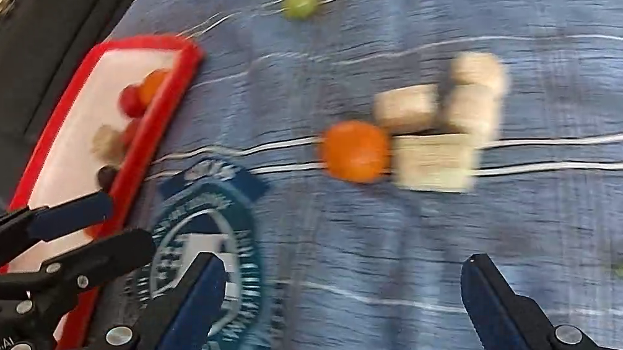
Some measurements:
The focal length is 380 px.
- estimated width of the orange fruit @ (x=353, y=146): 36 mm
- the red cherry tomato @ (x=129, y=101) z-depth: 296 mm
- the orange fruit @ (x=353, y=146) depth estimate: 185 mm
